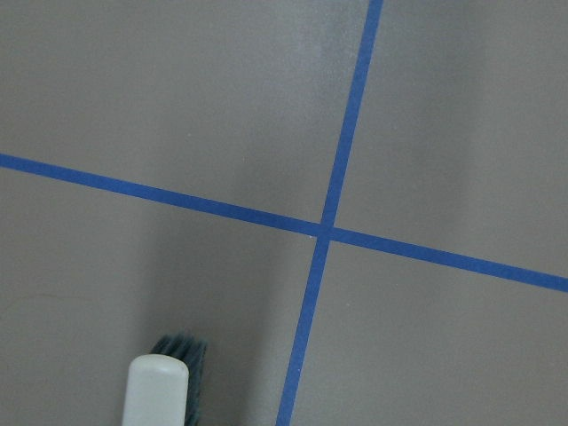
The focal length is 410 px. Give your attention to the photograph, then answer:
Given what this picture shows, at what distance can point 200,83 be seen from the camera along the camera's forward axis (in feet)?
1.024

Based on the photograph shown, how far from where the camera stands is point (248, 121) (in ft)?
1.014

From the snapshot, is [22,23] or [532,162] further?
[22,23]

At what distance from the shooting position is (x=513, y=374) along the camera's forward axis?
0.292 metres

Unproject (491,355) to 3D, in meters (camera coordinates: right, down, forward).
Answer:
(0.148, 0.103, 0.294)

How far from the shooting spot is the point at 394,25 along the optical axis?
307 millimetres

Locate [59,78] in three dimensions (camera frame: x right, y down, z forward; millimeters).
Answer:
(-175, -103, 318)

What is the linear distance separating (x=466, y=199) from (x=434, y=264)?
0.175ft

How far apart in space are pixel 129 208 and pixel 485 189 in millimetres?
264

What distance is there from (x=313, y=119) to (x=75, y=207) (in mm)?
193

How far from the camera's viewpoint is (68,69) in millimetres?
318

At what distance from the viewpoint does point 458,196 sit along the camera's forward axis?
0.982 ft

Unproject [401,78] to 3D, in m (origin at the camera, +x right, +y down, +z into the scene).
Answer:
(0.087, -0.099, 0.305)

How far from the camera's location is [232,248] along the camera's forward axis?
0.306 metres

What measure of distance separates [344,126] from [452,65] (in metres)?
0.091

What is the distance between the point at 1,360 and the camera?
31.1 cm

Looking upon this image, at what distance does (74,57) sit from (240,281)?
8.51 inches

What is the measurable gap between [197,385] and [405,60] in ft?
0.924

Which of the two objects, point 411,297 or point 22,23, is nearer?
point 411,297

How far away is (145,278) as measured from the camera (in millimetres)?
308

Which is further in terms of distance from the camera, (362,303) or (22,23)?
(22,23)
